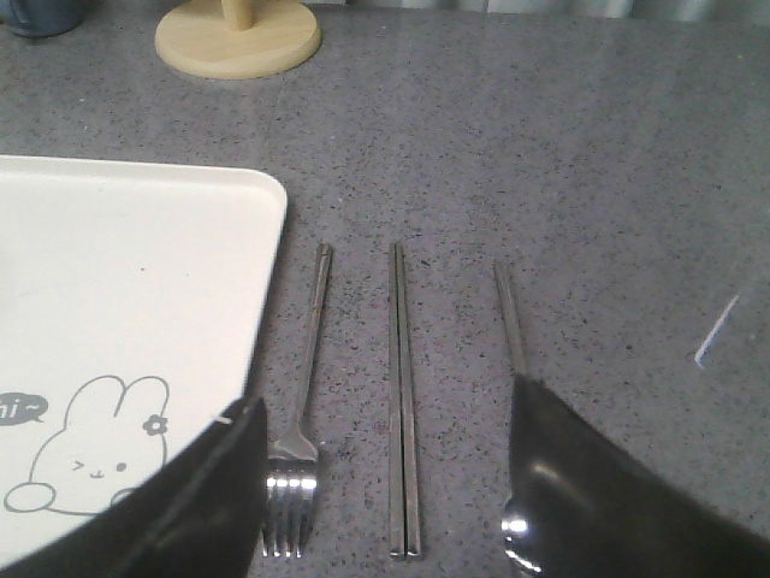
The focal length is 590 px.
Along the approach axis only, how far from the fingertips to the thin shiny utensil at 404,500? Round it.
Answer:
About 12 cm.
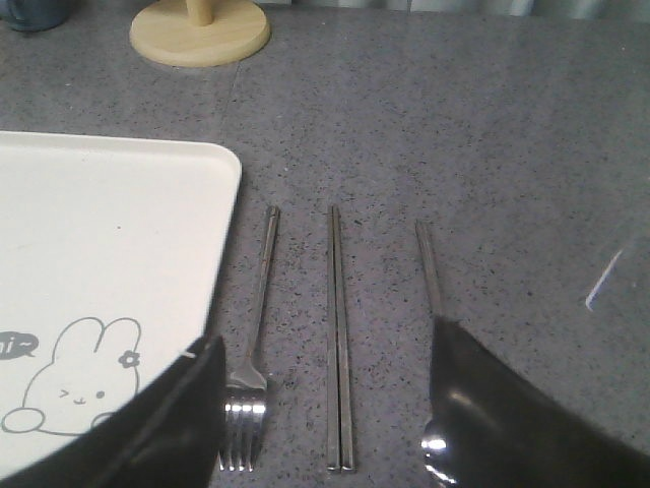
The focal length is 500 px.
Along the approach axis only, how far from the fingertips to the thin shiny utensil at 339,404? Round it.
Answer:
About 13 cm.
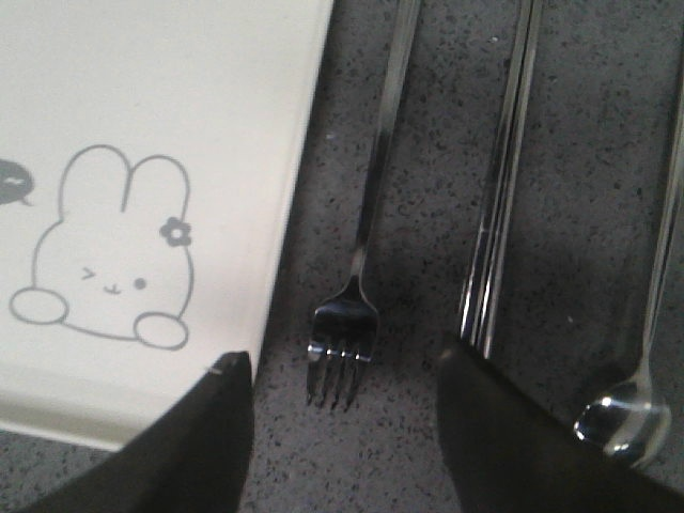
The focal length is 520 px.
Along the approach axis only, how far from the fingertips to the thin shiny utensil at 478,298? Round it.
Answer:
About 9 cm.
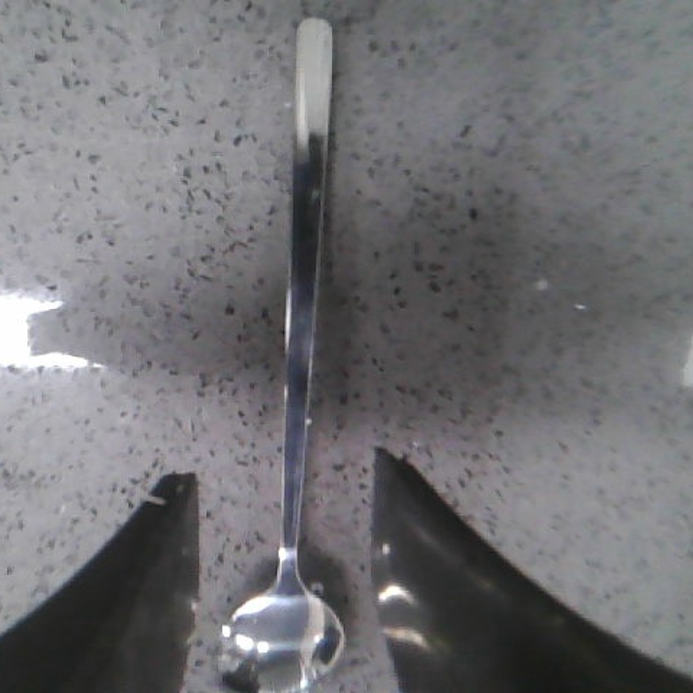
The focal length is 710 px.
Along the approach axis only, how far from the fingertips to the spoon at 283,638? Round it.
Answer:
About 6 cm.
